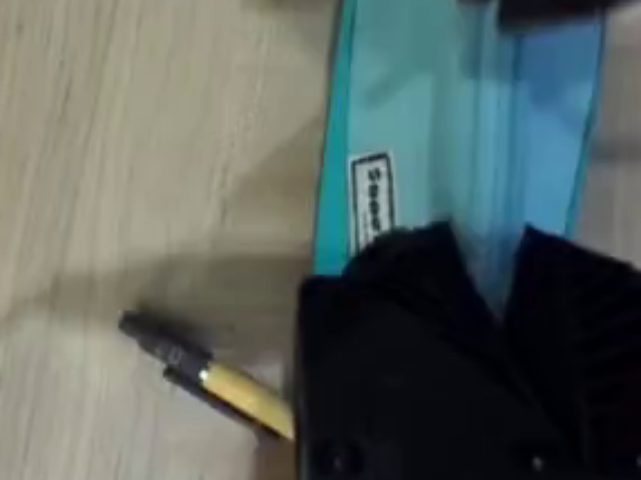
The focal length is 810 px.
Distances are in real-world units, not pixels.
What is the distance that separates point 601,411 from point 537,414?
0.01 m

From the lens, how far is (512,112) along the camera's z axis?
0.18m

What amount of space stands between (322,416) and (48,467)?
16.5 cm

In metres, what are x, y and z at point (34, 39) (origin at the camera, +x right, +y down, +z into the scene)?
(-0.104, -0.073, 0.287)

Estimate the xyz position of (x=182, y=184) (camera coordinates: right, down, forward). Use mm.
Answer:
(-48, -20, 281)

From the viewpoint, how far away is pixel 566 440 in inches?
5.14

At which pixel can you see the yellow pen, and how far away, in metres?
[211,378], 0.264 metres

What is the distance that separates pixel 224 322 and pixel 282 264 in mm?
28

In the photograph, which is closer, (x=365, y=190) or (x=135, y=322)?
(x=365, y=190)

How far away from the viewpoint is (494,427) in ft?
0.43

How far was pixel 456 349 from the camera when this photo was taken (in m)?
0.15

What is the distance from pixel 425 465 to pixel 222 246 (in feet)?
0.53

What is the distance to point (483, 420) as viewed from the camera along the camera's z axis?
0.13 metres

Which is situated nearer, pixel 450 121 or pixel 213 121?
pixel 450 121

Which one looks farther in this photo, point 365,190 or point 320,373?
point 365,190

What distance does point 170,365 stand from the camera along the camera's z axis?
0.870 ft

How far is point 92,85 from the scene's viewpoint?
285 millimetres

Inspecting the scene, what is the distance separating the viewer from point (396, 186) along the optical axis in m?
0.21
